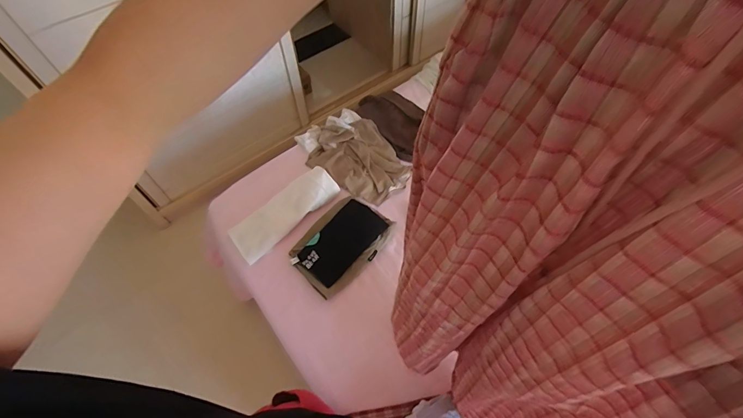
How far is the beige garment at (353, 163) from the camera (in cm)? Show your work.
Edges: (314, 126), (381, 203)
Actual span ≈ 34.0 cm
Span in pixels = √((381 - 314)² + (203 - 126)²) = 102 px
Focal length ≈ 370 px
Distance from the camera = focal length × actual span / span in pixels = 370 × 34.0 / 102 = 123.3 cm
